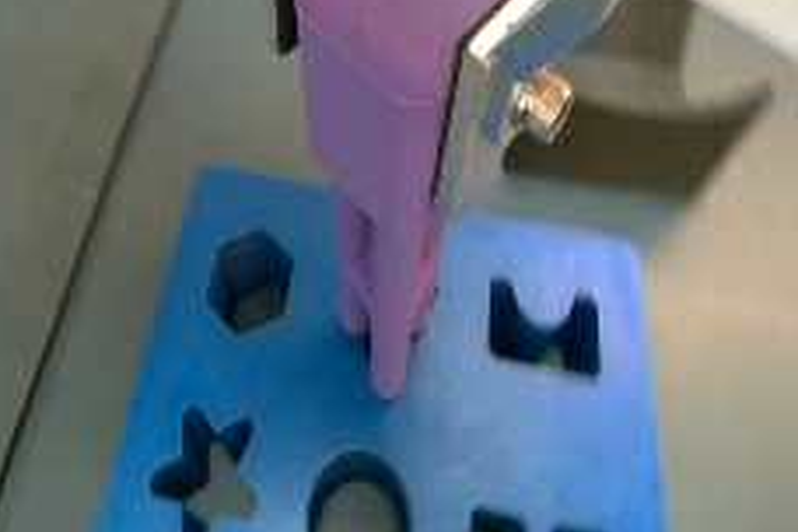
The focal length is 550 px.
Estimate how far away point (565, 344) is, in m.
0.29
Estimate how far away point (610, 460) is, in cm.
22.9
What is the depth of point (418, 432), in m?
0.24
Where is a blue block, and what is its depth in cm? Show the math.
Location: (554, 470)
Edges: (134, 409), (652, 409)
Size in pixels = 652 - 134 = 518 px
Physical size ≈ 22.8 cm
Depth = focal length * physical size / size in pixels = 550 * 22.8 / 518 = 24.2 cm
